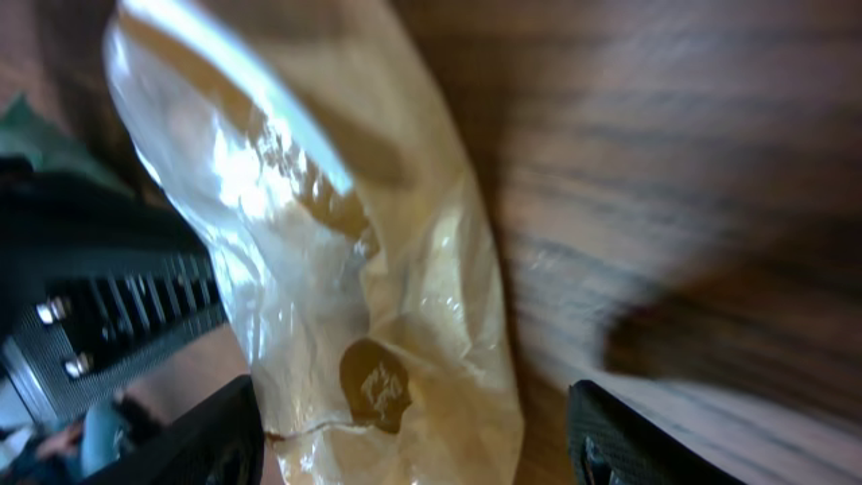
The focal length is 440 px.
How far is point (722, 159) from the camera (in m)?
0.07
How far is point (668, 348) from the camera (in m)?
0.09
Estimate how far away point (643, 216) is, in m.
0.08
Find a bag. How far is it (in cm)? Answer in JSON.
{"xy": [313, 174], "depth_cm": 8.5}
